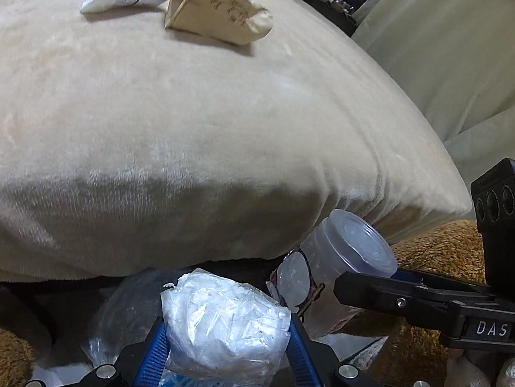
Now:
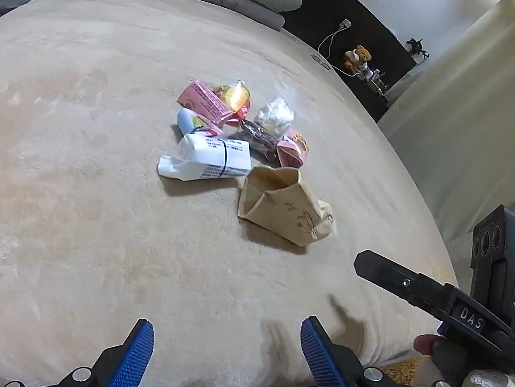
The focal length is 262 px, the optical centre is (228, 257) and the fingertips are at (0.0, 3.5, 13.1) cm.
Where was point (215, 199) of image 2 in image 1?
[140, 20]
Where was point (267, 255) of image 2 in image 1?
[201, 51]
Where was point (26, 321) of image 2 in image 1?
out of view
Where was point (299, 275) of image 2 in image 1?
[245, 70]
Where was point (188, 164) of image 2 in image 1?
out of view
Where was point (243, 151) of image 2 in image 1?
out of view
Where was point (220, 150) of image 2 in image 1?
out of view
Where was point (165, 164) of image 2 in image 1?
[86, 3]
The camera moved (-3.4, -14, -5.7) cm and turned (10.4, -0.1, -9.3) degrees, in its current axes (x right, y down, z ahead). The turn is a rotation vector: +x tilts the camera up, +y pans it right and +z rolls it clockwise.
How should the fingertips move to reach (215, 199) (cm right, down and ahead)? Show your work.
Match in image 1: (140, 20)
Lens distortion: too large to triangulate
Estimated depth ~ 24.7 cm
Right of the camera = (x - centre x) * depth / focal length = (215 - 228) * 24.7 / 262 = -1.2 cm
Down from the camera = (y - centre y) * depth / focal length = (199 - 257) * 24.7 / 262 = -5.5 cm
From the fingertips = (right, down, depth) - fingertips = (-1.2, -5.5, 24.7) - (0.0, 3.5, 13.1) = (-1.2, -9.0, 11.6) cm
Would closing now pinch that exact spot? no
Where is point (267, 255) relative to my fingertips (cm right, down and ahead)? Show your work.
Match in image 1: (201, 51)
Lens distortion: too large to triangulate
Estimated depth ~ 25.4 cm
Right of the camera = (x - centre x) * depth / focal length = (267 - 228) * 25.4 / 262 = 3.8 cm
Down from the camera = (y - centre y) * depth / focal length = (255 - 257) * 25.4 / 262 = -0.2 cm
From the fingertips = (right, down, depth) - fingertips = (3.8, -0.2, 25.4) - (0.0, 3.5, 13.1) = (3.8, -3.7, 12.3) cm
Would closing now pinch that exact spot? no
